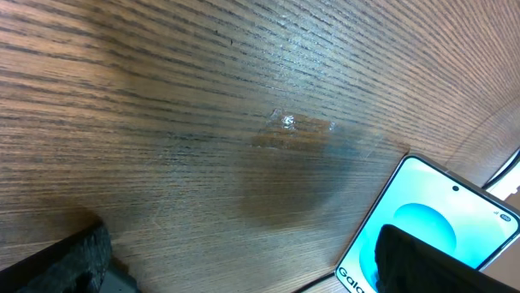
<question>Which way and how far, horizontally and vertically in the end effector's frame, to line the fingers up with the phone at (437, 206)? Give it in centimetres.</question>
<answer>Right: 12.2 cm; down: 4.3 cm.</answer>
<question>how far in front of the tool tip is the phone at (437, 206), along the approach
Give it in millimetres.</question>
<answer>68 mm.</answer>
